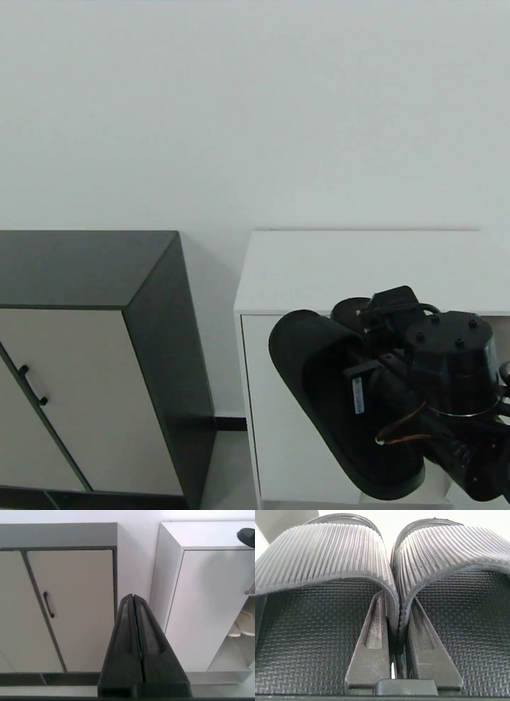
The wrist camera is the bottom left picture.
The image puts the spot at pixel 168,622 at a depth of 64.4 cm.
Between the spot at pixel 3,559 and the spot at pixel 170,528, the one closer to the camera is the spot at pixel 3,559.
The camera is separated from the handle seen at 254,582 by 55.0 cm.
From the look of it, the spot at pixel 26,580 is 51.8 cm from the camera.
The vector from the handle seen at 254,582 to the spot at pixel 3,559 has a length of 73.2 cm.
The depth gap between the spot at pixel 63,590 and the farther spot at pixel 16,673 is 31.2 cm.
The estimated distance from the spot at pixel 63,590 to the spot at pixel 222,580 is 48.3 cm.
